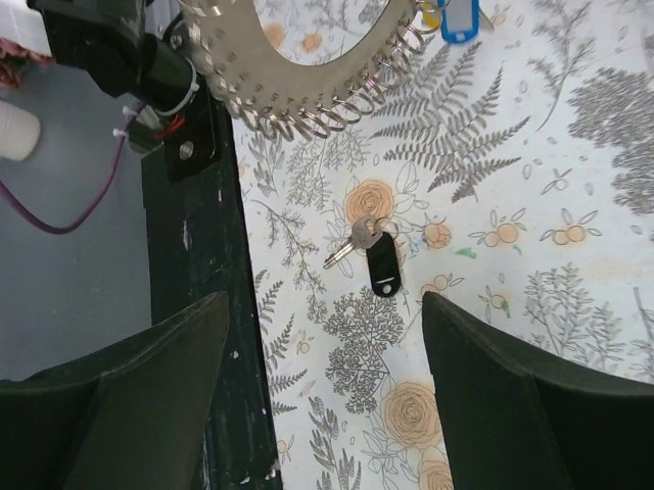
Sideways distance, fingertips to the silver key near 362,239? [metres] Roughly 0.026m to the right for the silver key near 362,239.
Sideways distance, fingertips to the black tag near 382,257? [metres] Roughly 0.040m to the right for the black tag near 382,257.
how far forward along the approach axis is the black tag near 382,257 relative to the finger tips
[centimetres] The black tag near 382,257 is 9.5cm ahead.
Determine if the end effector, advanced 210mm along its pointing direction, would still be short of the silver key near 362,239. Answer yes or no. No
